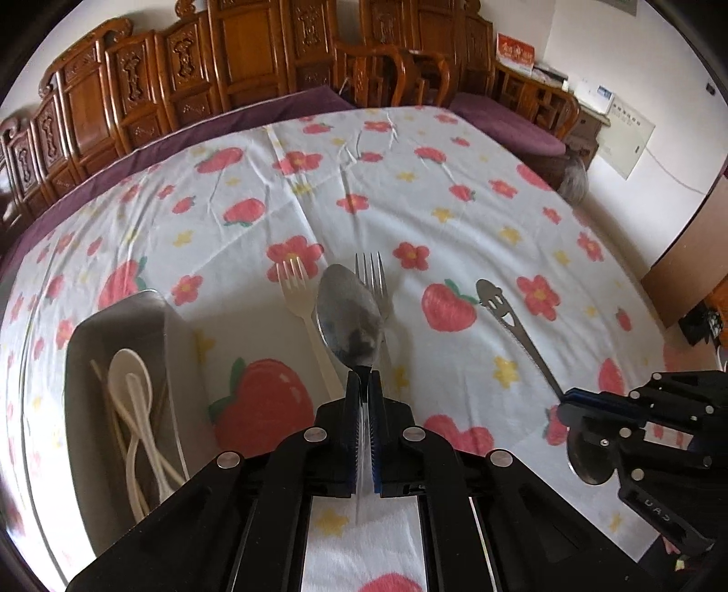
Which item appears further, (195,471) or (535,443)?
(535,443)

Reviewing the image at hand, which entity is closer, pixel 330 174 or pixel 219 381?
pixel 219 381

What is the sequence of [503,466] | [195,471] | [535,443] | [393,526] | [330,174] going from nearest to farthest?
[503,466] < [195,471] < [393,526] < [535,443] < [330,174]

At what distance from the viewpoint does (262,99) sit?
0.80 m

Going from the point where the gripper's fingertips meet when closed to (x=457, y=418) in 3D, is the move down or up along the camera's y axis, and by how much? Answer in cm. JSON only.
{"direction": "down", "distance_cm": 4.3}

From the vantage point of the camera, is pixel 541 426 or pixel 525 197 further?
pixel 525 197

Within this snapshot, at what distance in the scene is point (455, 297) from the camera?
23.5 cm

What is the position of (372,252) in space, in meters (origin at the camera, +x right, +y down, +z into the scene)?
(0.008, -0.054, 0.257)

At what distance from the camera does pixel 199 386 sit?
0.17 m

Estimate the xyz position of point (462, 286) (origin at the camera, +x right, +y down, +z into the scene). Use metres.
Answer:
(0.090, -0.022, 0.242)

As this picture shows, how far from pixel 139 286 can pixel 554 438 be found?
41.9 cm

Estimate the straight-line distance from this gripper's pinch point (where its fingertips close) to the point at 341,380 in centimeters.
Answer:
6.8

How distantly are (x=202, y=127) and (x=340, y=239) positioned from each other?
868mm

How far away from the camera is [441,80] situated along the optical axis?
52.1cm

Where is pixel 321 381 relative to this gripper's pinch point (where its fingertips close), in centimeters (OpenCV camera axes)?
(-2.9, 1.6, 6.3)

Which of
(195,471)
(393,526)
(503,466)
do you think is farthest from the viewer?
(393,526)

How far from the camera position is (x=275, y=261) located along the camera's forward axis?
24.7 centimetres

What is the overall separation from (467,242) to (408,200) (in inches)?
3.33

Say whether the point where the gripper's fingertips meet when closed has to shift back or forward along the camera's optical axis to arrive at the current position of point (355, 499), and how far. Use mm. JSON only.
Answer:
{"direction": "forward", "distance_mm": 22}

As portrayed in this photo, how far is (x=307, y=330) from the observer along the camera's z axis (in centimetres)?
21.4

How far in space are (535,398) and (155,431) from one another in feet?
1.01

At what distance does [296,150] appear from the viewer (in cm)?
35.9

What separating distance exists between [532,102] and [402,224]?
1224mm

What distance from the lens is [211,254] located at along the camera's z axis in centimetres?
25.0

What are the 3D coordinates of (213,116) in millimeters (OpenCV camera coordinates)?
(-567, -732, 757)

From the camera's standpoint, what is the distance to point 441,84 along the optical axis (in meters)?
0.53

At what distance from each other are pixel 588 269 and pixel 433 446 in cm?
34.5
